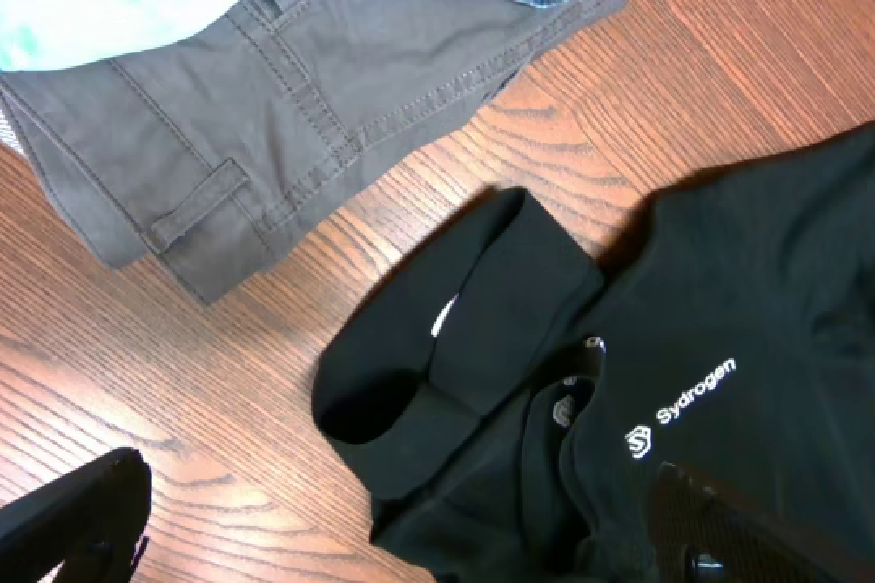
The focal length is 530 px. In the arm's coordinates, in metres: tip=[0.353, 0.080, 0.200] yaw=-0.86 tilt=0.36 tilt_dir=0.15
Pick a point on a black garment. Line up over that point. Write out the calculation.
Black garment: at (754, 310)
Where the gripper would land: (328, 296)
Offset right in the image ≈ 0.275 m
Offset up in the image ≈ -0.013 m
Image right, in the arm's axes = (cos(yaw), sin(yaw)) = (cos(-0.86), sin(-0.86)) = (0.652, -0.758)
Image up, in the arm's axes = (-sin(yaw), cos(yaw)) = (0.758, 0.652)
Move = offset right × image right + offset up × image up = 0.275 × (0.652, -0.758) + (-0.013) × (0.758, 0.652) = (0.169, -0.217) m
New position = tip + move = (0.353, 0.080) + (0.169, -0.217) = (0.522, -0.137) m
Distance to move = √(0.169² + (-0.217)²) = 0.275 m
Lined up to begin with (within 0.02 m)? 0.275 ≥ 0.02, so no
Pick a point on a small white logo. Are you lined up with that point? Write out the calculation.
Small white logo: at (639, 438)
Where the gripper would land: (328, 296)
Offset right in the image ≈ 0.198 m
Offset up in the image ≈ -0.095 m
Image right, in the arm's axes = (cos(yaw), sin(yaw)) = (cos(-0.86), sin(-0.86)) = (0.652, -0.758)
Image up, in the arm's axes = (-sin(yaw), cos(yaw)) = (0.758, 0.652)
Move = offset right × image right + offset up × image up = 0.198 × (0.652, -0.758) + (-0.095) × (0.758, 0.652) = (0.057, -0.212) m
New position = tip + move = (0.353, 0.080) + (0.057, -0.212) = (0.410, -0.132) m
Distance to move = √(0.057² + (-0.212)²) = 0.220 m
Lined up (within 0.02 m)? 0.220 ≥ 0.02, so no
